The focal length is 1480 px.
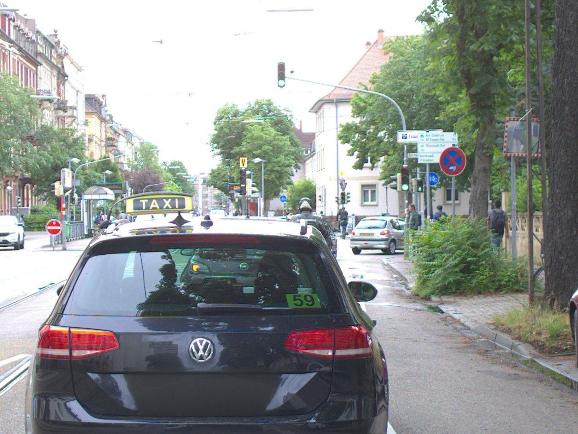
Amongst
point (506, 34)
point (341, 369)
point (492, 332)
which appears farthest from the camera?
point (506, 34)

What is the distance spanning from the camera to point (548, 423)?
1114 cm

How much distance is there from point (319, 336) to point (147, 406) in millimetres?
868

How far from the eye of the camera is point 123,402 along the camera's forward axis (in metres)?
6.41

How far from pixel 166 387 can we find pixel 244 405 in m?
0.35

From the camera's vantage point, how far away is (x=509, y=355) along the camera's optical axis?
660 inches

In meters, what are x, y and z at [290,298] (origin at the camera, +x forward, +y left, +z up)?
(6.54, 0.00, -0.36)

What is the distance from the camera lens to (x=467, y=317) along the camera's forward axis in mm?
22398

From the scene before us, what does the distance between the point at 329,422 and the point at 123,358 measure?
3.04 feet

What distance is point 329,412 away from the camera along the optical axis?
21.3 feet

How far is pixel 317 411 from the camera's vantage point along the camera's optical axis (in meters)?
6.42

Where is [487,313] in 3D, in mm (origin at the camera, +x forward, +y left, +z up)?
(22940, -3060, -1478)

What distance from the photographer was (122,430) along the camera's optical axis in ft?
20.9

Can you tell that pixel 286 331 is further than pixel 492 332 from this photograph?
No

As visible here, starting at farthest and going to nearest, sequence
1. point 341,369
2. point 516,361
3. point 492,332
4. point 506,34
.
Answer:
point 506,34 > point 492,332 > point 516,361 > point 341,369

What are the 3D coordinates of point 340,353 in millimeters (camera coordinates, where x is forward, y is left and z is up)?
(6523, -225, -595)

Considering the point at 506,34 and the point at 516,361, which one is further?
the point at 506,34

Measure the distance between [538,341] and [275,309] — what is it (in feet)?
37.5

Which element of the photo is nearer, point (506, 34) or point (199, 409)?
point (199, 409)

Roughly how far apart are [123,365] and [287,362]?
71cm

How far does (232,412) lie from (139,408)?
46cm

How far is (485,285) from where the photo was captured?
27.7 metres

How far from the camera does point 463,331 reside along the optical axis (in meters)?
19.8
